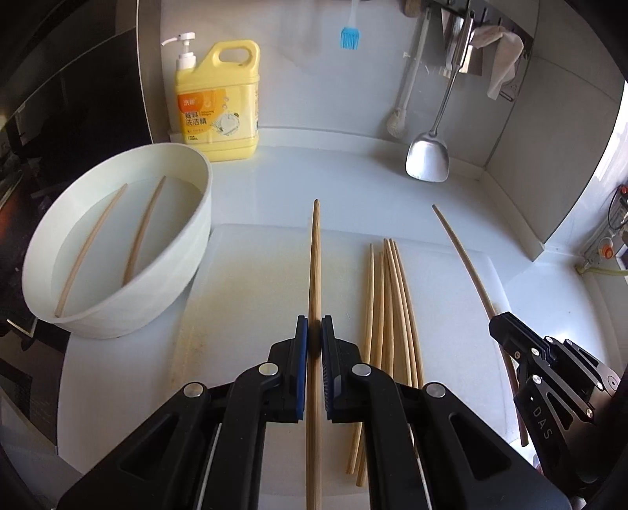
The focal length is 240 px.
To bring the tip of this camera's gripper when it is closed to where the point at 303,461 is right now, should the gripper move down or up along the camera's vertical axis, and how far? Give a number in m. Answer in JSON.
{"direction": "down", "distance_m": 0.116}

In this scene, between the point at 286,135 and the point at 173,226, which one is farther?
the point at 286,135

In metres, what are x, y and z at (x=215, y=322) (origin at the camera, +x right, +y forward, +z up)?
(-0.089, 0.200, -0.054)

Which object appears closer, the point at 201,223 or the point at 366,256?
the point at 201,223

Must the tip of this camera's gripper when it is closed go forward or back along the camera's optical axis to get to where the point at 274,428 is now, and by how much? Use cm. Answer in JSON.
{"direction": "forward", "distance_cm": 2.1}

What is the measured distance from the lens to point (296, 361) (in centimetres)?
8.3

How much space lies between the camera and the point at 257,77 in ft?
0.921

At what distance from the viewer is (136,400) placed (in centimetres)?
14.7

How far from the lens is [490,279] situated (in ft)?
0.894

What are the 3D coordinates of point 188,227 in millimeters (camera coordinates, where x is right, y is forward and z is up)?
(-103, 177, 29)

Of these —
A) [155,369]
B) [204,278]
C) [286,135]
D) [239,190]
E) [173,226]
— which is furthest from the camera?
[286,135]

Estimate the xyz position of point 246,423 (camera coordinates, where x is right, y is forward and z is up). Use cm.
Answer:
(-1.8, 5.2, -4.3)

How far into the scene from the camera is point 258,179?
35.3cm

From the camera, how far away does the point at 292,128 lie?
1.350ft

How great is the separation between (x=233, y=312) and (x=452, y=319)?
0.226 meters

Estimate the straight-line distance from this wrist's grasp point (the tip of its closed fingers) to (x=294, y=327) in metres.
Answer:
0.082

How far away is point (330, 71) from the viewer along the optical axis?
1.079ft

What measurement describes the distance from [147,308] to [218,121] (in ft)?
0.991

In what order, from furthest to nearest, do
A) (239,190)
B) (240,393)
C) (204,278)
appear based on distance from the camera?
(239,190), (204,278), (240,393)

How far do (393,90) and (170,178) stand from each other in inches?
16.51

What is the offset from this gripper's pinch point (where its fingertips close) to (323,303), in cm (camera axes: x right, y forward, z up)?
(0.9, 9.5, -0.4)

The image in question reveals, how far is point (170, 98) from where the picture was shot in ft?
1.080

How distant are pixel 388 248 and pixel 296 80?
33.9 cm

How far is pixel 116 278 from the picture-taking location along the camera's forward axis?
0.196m

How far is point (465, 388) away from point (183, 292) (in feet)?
0.988

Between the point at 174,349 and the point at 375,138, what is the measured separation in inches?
19.04

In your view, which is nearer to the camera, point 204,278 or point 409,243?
point 204,278
